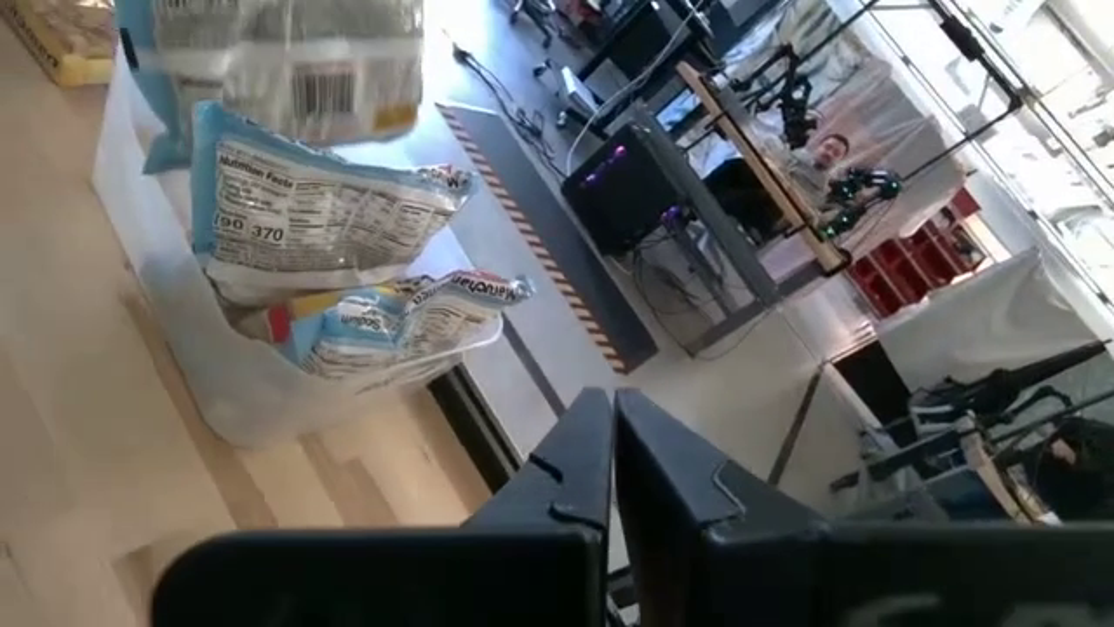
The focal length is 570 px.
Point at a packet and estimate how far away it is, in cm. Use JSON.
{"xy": [315, 223], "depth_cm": 25.3}
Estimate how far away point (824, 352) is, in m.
5.154
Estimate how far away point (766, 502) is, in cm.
6.2
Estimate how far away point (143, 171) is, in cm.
24.8
